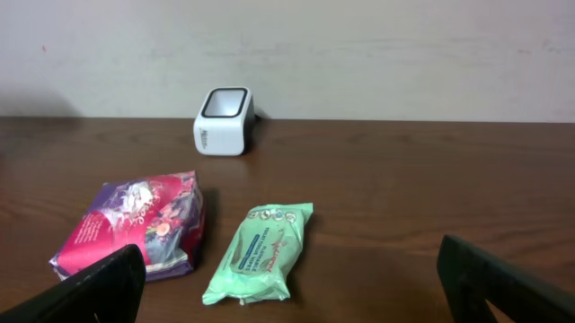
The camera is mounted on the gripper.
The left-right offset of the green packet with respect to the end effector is 0.020 metres to the left.
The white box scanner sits 0.413 metres from the gripper's fingertips.
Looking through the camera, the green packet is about 0.280 metres away.
